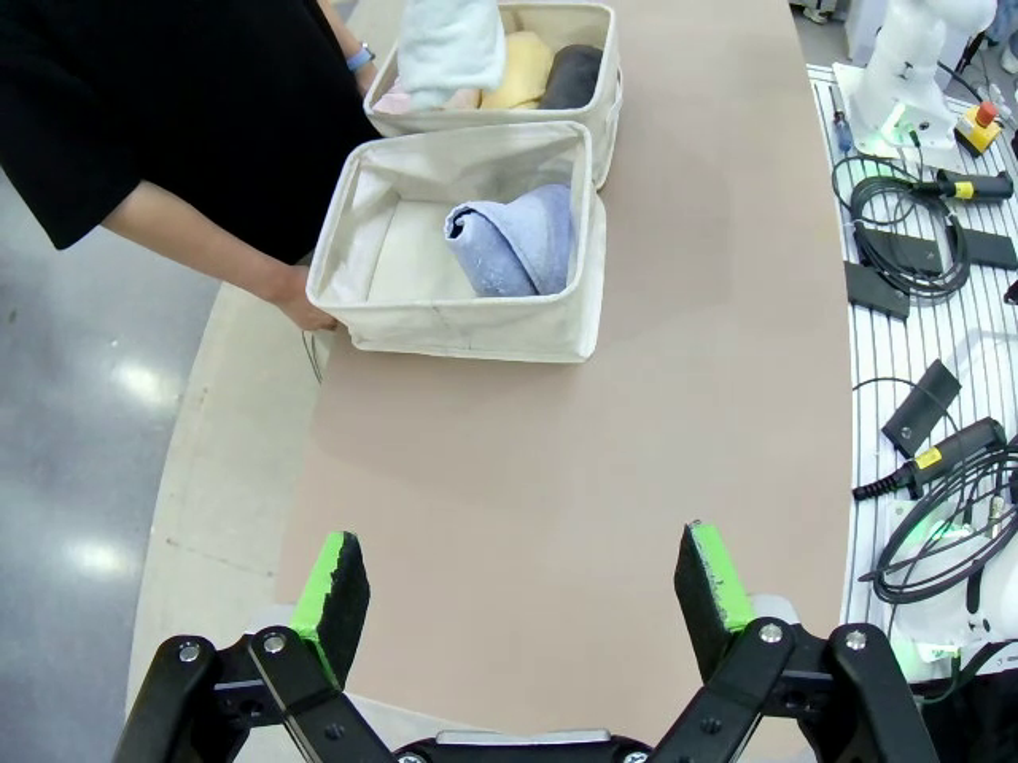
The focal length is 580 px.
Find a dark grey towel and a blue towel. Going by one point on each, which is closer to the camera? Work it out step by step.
Dark grey towel: at (578, 62), depth ≈ 64.2 cm
Blue towel: at (511, 247), depth ≈ 49.9 cm
Depths: 49.9 < 64.2
Closer: blue towel
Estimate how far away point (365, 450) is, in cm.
61.7
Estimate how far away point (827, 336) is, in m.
0.57
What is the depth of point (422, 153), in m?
0.61
